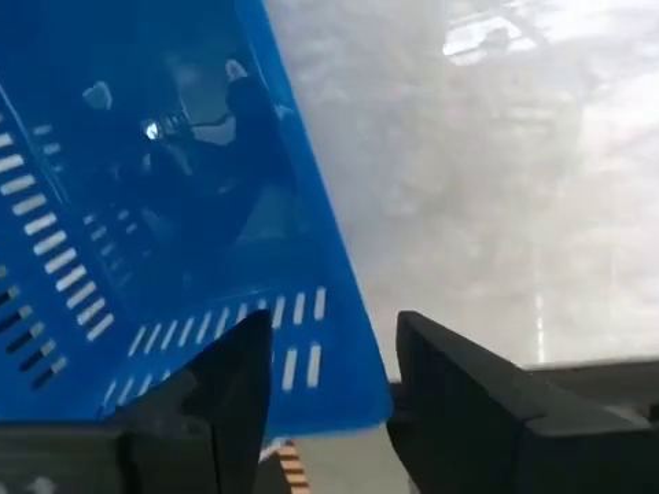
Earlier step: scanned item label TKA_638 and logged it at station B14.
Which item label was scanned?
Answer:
TKA_638
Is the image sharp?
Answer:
No, the image is somewhat blurry.
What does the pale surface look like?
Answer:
Shiny, whitish-grey and reflective
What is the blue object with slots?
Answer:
It is a plastic basket with slotted sides.
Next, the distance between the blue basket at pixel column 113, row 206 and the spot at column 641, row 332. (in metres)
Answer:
0.216
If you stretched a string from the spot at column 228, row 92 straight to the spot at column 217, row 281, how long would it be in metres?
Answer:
0.079
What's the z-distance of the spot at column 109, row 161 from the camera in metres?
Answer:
0.173
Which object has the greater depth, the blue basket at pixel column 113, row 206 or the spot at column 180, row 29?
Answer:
blue basket at pixel column 113, row 206
